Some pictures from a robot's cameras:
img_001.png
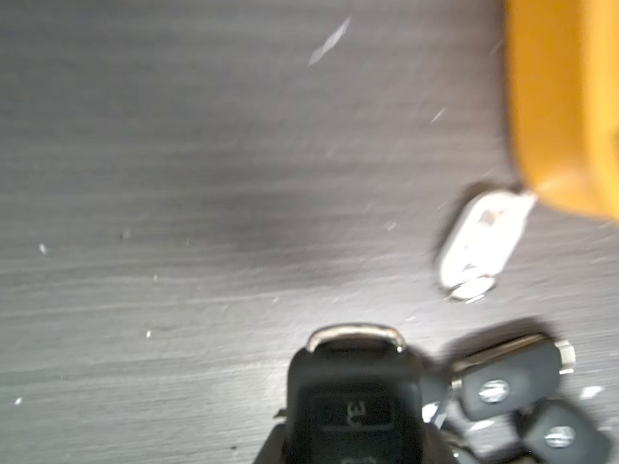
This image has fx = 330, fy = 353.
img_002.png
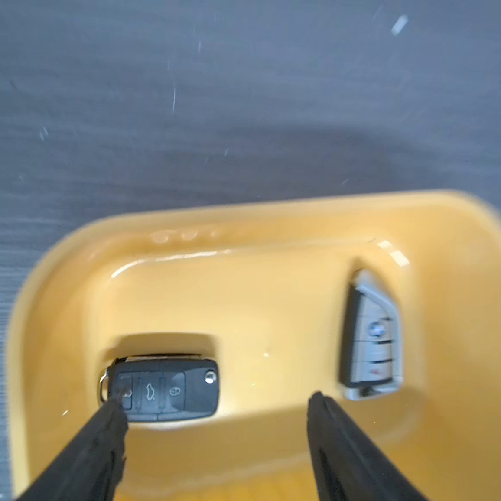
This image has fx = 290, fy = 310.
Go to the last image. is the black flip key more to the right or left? Left
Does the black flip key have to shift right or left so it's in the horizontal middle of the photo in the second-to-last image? Left
